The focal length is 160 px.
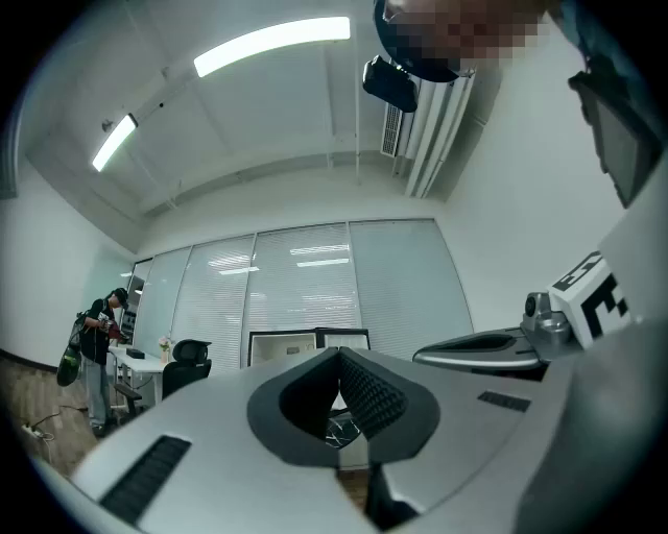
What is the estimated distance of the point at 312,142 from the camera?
170.7 centimetres

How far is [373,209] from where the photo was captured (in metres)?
1.779

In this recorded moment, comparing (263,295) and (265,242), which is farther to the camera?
(265,242)

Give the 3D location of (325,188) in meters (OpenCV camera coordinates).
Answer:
(-0.157, -1.081, 1.984)

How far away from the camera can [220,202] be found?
2076 mm

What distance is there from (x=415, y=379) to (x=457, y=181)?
2281 millimetres

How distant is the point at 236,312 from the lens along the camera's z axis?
136.3 centimetres

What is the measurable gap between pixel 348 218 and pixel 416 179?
0.968 metres

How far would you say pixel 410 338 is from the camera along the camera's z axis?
1200 mm

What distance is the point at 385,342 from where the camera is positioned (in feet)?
3.951

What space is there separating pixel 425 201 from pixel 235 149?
2.649 m

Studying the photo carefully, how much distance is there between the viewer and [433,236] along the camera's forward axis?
1608 millimetres

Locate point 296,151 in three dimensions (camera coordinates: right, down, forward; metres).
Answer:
(-0.528, -1.551, 1.780)

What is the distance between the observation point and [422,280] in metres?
1.409

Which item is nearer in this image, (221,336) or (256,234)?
(221,336)

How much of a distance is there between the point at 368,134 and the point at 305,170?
107.5 centimetres

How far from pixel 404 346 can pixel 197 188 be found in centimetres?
378.4

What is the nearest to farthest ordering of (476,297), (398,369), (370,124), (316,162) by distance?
1. (398,369)
2. (476,297)
3. (370,124)
4. (316,162)

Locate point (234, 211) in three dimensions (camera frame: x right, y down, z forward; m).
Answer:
(-1.463, -0.820, 1.953)

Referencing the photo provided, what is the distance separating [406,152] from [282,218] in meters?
1.637

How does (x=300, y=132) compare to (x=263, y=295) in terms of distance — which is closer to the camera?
(x=263, y=295)

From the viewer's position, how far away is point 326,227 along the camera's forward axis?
1.718 metres

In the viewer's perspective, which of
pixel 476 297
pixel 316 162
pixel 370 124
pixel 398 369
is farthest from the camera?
pixel 316 162
